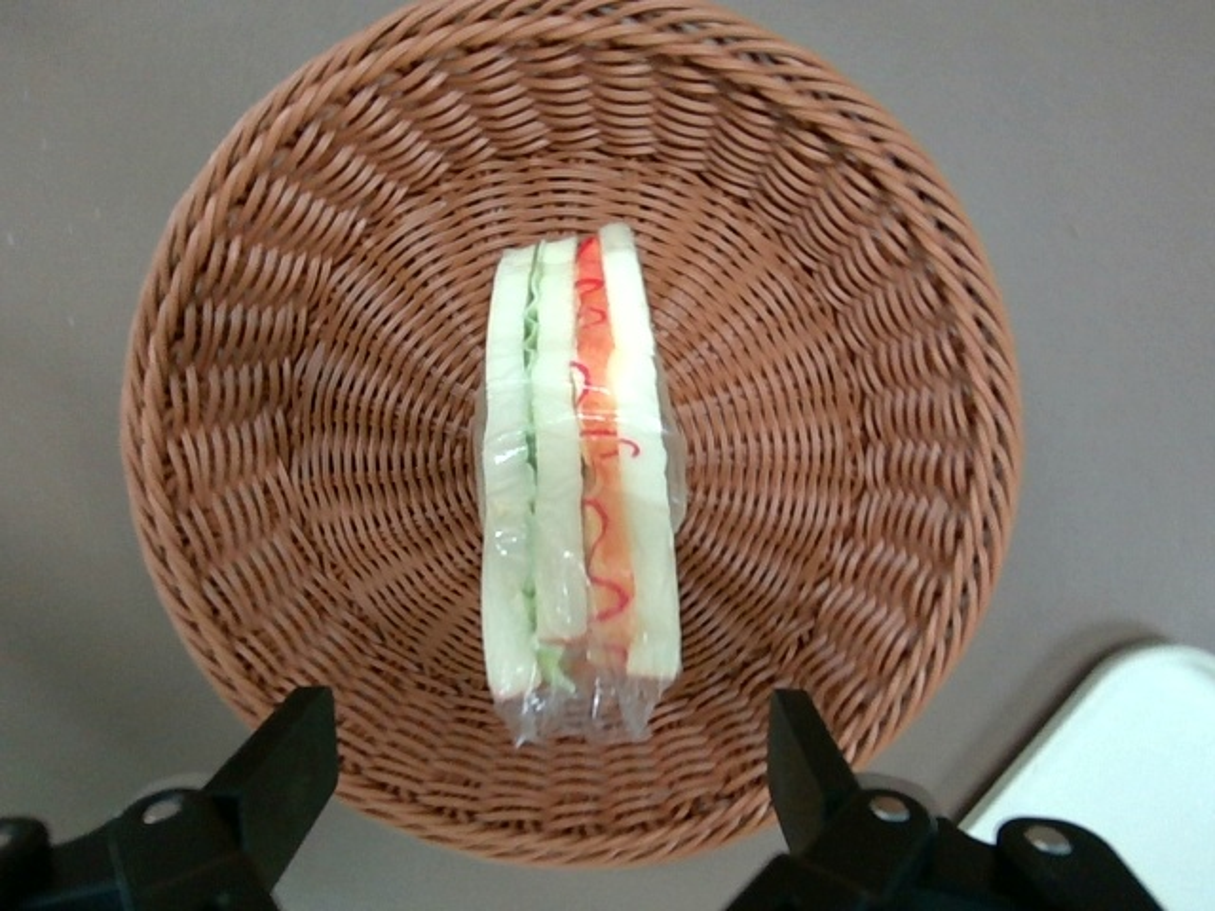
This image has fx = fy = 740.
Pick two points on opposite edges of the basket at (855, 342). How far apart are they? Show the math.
Actual span ≈ 29.0 cm
Opposite edges: (122, 432), (1018, 432)
Apparent span = 1018 − 122 = 896 px
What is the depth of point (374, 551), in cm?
29.0
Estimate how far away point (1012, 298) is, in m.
0.281
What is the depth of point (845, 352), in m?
0.273
